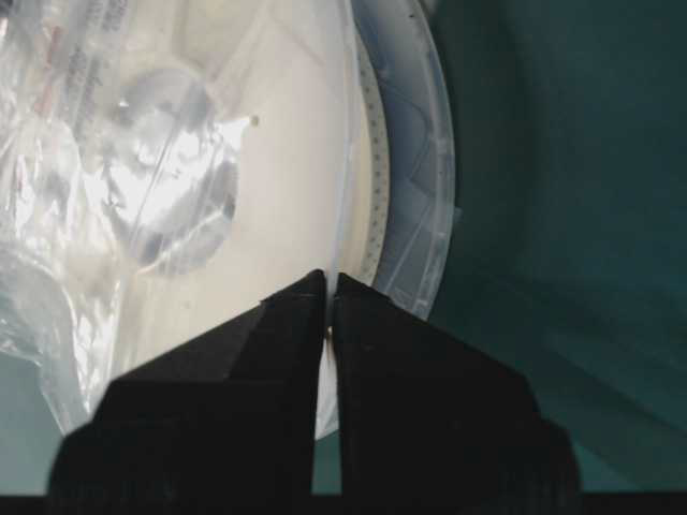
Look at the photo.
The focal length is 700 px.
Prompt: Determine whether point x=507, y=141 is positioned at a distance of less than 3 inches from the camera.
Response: no

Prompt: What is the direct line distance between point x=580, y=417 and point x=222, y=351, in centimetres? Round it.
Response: about 8 centimetres

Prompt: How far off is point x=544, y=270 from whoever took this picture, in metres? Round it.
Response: about 0.14 metres

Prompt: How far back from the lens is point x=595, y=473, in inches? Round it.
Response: about 6 inches

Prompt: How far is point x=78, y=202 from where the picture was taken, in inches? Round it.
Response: about 9 inches

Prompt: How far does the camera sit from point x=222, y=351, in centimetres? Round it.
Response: about 10 centimetres

